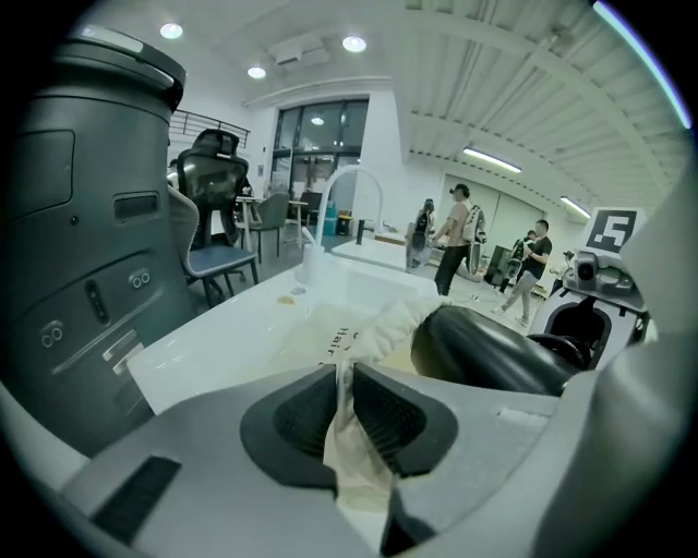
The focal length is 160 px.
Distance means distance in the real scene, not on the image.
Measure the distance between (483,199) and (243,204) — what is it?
17.264ft

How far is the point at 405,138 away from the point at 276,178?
14.305ft

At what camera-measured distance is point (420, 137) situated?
264.9cm

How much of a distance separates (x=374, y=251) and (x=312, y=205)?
2110 millimetres

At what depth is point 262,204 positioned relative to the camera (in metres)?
1.45

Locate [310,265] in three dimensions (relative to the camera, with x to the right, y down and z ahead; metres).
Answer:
(-0.102, -0.046, 0.443)

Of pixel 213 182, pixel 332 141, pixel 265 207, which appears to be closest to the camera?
pixel 213 182

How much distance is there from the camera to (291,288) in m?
0.43

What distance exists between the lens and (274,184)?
15.965ft

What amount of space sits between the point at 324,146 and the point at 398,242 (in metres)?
4.41

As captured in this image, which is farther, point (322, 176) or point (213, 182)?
point (322, 176)

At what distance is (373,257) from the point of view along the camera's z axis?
34.15 inches

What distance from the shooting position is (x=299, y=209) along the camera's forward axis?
2.35 meters

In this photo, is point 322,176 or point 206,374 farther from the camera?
point 322,176

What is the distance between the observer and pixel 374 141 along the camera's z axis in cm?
360.2

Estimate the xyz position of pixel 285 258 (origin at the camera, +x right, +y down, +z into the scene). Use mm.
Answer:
(-814, -306, 2073)

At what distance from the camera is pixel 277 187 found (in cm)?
493.2
